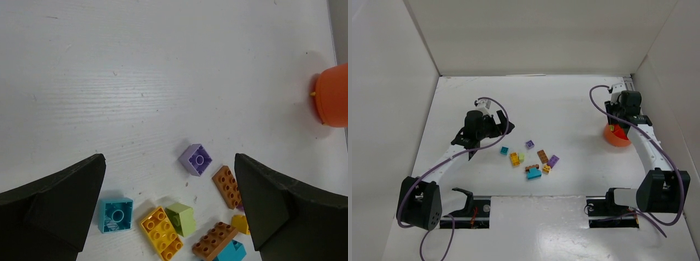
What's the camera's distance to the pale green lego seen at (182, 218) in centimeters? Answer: 26.0 cm
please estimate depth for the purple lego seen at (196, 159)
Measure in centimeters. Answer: 29.9 cm
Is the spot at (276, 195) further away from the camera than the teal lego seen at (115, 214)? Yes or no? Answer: no
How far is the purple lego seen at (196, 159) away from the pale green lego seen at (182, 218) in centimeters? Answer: 8.0 cm
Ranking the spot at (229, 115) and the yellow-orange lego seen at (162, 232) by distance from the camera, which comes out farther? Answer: the spot at (229, 115)
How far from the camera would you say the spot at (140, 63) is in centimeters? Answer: 28.0 cm
